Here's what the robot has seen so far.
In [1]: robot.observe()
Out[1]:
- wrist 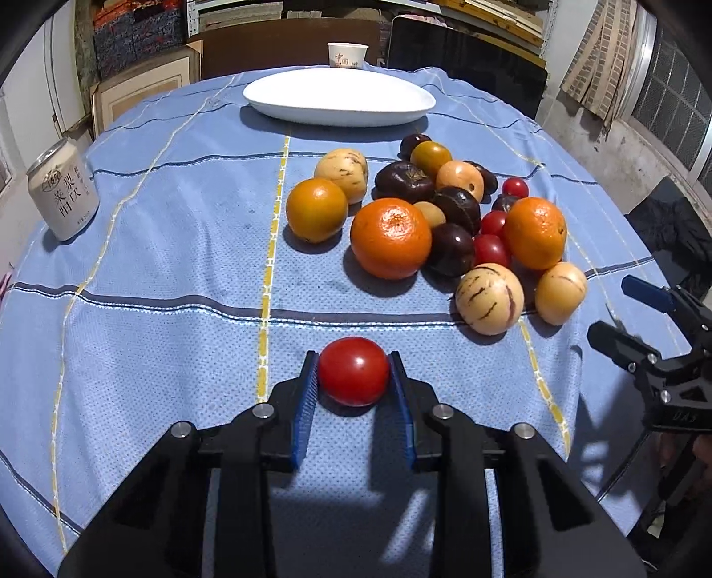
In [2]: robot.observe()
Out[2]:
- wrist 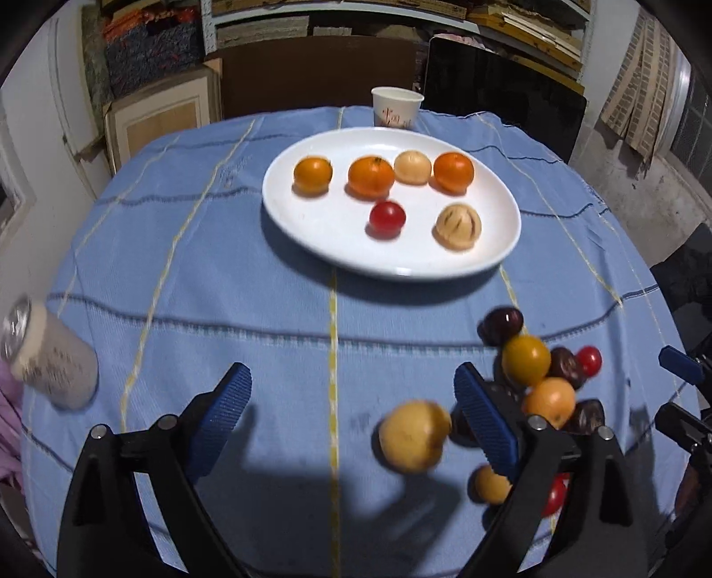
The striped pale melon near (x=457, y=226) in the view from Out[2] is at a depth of twenty-one centimetres.
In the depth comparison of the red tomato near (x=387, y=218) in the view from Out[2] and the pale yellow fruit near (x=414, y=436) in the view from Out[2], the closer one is the pale yellow fruit.
